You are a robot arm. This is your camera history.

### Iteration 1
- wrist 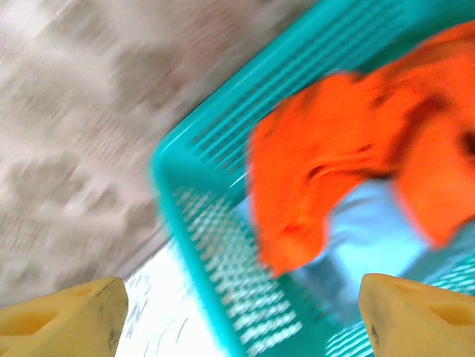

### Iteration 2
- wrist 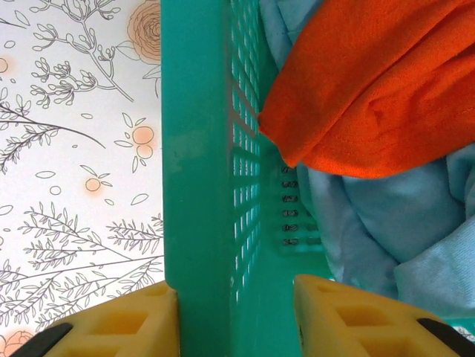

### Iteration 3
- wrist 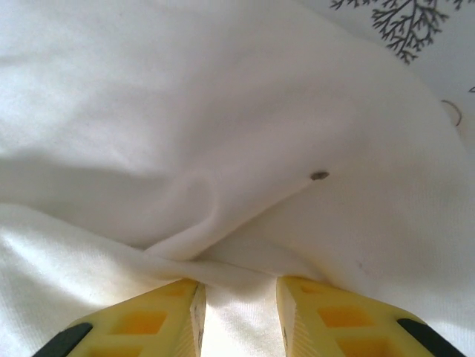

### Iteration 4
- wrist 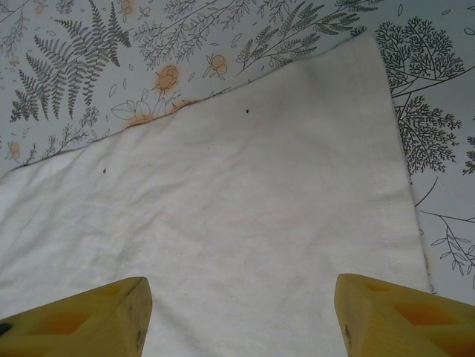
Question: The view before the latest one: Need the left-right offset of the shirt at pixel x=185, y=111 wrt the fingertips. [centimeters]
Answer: left 1.6 cm

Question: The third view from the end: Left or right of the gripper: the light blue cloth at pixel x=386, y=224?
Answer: right

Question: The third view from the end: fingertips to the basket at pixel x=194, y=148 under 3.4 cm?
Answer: no

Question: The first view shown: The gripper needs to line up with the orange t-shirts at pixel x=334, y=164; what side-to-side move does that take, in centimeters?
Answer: right 8.3 cm

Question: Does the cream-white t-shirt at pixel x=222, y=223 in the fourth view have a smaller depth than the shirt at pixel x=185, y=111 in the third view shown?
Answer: no

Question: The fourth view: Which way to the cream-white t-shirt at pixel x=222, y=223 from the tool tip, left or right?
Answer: left

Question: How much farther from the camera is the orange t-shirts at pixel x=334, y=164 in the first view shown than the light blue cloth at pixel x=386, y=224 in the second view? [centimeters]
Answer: 11.7 cm

